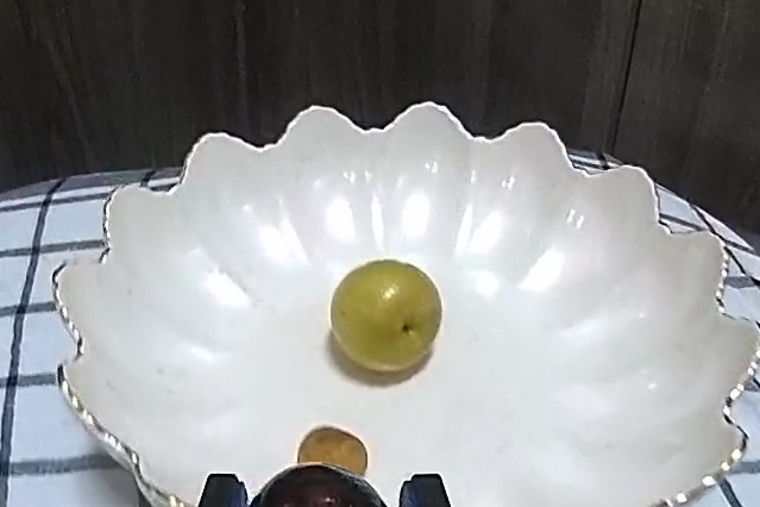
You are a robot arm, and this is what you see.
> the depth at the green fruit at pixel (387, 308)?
~30.2 cm.
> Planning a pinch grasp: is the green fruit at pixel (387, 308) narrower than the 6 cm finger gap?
Yes.
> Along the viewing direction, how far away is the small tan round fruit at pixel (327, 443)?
~27.0 cm.
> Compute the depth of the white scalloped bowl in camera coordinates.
~32.2 cm.
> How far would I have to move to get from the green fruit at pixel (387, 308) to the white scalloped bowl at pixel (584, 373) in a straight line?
~10.1 cm.
